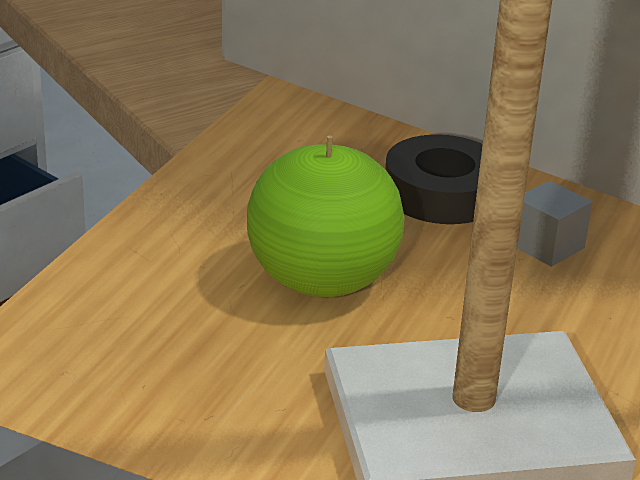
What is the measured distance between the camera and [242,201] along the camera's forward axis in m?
0.73

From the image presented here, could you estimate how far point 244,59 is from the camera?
870 mm

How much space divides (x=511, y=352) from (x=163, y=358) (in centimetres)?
15.2

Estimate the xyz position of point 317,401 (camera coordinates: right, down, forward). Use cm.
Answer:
(-0.1, 6.9, 59.6)

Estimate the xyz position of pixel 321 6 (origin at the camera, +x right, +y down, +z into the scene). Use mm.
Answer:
(1, -136, 817)

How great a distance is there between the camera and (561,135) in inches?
29.85

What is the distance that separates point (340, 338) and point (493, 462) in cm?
11.5

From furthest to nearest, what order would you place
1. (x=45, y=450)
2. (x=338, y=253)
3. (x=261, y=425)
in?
1. (x=45, y=450)
2. (x=338, y=253)
3. (x=261, y=425)

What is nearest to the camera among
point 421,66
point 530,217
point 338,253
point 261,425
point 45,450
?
point 261,425

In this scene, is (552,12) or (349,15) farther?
(349,15)

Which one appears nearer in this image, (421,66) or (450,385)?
(450,385)

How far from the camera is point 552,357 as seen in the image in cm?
60.5

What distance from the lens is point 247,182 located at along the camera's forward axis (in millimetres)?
751

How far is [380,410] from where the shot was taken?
56.9 cm

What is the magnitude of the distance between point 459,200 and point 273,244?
0.420ft

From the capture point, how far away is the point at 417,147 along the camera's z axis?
0.75 m

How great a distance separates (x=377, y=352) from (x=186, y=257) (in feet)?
0.42

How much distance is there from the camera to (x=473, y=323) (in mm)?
549

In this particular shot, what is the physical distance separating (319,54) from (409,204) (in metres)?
0.15

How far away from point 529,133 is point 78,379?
22.6 cm

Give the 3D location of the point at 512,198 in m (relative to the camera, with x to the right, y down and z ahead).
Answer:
(0.071, -0.015, 0.517)

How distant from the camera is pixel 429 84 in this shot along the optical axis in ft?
2.61

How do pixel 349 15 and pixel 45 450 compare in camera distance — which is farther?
pixel 45 450
